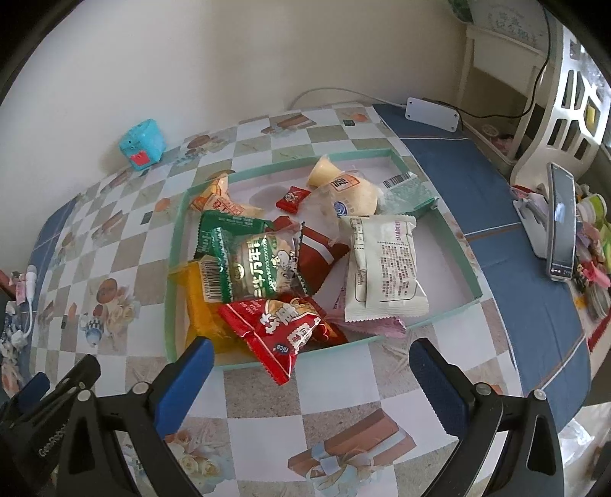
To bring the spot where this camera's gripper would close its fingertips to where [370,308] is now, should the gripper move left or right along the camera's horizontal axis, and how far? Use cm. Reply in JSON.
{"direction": "right", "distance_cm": 4.2}

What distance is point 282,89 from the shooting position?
0.39 metres

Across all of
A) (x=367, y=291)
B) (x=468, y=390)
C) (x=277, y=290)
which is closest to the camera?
(x=468, y=390)

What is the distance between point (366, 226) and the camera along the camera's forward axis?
0.17 m

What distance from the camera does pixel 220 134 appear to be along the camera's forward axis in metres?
0.40

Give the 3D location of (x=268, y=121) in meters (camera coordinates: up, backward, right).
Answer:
(0.299, -0.402, -0.083)

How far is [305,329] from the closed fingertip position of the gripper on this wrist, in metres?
0.03

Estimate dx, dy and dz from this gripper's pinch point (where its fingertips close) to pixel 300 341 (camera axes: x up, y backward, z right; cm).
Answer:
(-1.1, -2.3, -0.7)

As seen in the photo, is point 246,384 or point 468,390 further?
point 246,384

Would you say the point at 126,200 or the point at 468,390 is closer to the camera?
the point at 468,390

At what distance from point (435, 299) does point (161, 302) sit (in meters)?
0.29

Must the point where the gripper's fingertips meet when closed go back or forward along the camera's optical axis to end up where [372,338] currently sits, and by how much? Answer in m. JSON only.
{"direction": "forward", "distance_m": 0.045}

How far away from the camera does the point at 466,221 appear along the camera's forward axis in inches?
10.02

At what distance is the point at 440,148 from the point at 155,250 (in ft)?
1.61

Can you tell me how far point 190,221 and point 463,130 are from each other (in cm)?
58.1

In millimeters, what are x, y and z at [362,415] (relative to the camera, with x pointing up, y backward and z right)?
(-121, -165, 44)

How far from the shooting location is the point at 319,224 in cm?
25.8

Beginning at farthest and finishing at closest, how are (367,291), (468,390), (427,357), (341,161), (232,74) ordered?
1. (232,74)
2. (341,161)
3. (367,291)
4. (427,357)
5. (468,390)

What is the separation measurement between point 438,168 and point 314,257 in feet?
0.89

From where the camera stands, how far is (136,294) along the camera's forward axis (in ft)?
0.78

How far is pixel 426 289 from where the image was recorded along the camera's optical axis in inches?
8.37

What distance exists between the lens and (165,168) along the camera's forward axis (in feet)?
1.22

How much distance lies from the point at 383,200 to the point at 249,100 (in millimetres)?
389

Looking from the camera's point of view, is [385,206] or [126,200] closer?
[385,206]

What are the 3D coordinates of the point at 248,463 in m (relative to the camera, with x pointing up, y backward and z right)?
(-0.168, -0.147, -0.053)

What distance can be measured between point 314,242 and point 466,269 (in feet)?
0.51

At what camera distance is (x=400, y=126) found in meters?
0.38
